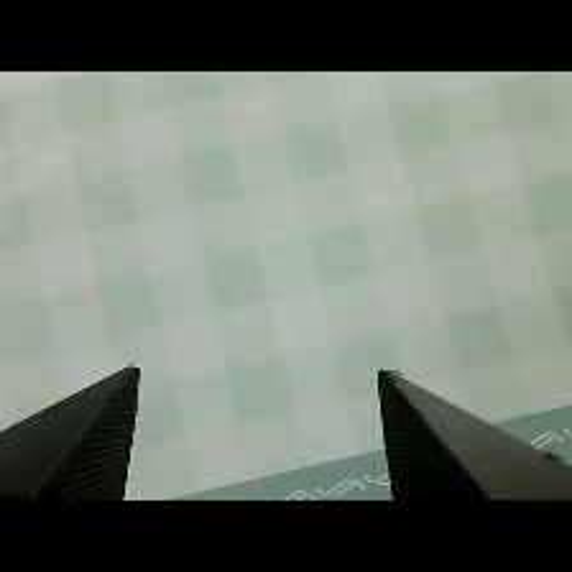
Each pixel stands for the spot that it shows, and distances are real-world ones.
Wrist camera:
1. what is distance between pixel (75, 215) and pixel (238, 274)
Approx. 13 centimeters
2. what is distance between pixel (481, 190) and pixel (368, 381)
Approx. 16 centimeters
3. what is distance between pixel (448, 108) and pixel (174, 389)
Approx. 28 centimeters
